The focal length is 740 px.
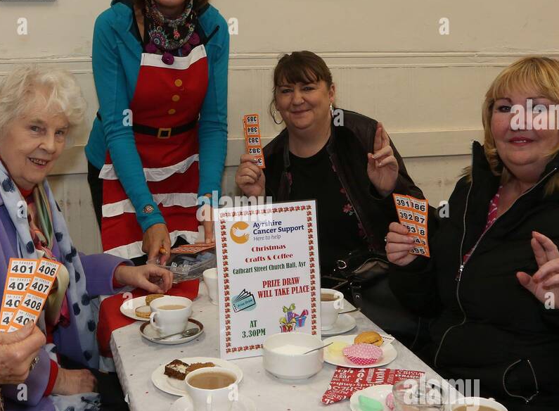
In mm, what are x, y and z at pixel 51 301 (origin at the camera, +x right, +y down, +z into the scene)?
(-689, 290, 2194)

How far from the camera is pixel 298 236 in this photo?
1.80 m

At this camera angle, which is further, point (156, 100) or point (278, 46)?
point (278, 46)

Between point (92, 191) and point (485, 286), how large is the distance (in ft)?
6.17

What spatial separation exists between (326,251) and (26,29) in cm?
185

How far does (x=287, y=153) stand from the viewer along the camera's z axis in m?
3.12

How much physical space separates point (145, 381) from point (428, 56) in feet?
10.1

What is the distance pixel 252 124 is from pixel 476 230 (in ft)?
3.17

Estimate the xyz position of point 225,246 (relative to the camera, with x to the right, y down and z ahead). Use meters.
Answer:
(-0.13, 0.10, 1.73)

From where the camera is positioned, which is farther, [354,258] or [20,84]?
[354,258]

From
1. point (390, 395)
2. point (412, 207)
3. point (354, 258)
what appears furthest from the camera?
point (354, 258)

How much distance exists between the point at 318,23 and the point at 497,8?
1101 millimetres

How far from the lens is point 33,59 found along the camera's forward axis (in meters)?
3.60

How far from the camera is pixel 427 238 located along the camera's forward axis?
6.86ft

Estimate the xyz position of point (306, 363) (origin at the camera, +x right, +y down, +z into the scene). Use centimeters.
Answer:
(6, 36, 168)

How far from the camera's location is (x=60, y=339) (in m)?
2.42

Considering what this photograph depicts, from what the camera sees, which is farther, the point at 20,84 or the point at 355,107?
the point at 355,107

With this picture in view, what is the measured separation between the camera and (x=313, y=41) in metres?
4.03

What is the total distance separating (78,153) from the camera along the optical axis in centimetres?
376

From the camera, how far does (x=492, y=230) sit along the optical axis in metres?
2.14

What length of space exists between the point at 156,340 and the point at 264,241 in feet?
1.40

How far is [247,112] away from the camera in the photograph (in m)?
4.00

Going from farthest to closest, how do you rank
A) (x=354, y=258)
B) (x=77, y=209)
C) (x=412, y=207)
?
(x=77, y=209), (x=354, y=258), (x=412, y=207)
